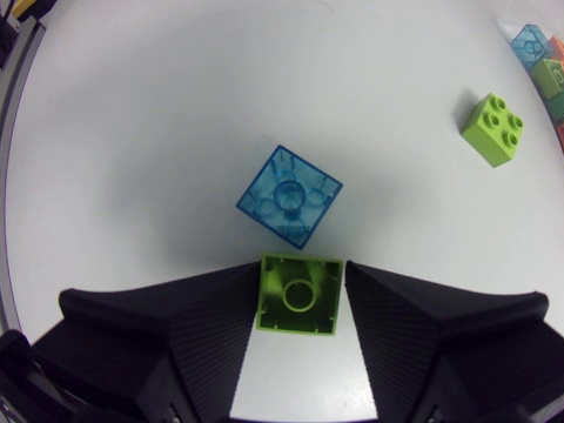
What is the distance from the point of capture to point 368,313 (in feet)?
0.307

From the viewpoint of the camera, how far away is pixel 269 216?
10.6cm

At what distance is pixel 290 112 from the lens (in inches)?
5.27

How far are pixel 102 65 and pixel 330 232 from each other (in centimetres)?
20.6

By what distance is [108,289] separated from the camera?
12.5 centimetres

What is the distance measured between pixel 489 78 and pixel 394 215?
136mm

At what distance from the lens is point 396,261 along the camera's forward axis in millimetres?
120

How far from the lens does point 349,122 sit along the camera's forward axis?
0.431 feet

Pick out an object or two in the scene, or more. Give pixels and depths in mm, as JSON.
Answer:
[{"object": "translucent blue brick", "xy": [289, 196], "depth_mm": 107}, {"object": "lime green brick", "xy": [300, 295], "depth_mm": 120}]

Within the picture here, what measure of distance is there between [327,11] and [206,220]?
0.517ft

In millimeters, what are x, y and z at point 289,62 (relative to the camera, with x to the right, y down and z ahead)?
(3, -86, 139)

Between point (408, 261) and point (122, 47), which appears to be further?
point (122, 47)

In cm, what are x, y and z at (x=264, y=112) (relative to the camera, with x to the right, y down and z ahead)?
(-1.0, -5.2, 13.5)

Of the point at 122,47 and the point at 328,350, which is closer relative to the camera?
the point at 328,350

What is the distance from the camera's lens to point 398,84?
0.438 feet

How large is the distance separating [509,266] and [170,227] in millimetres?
194

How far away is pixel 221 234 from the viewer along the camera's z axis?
0.127m
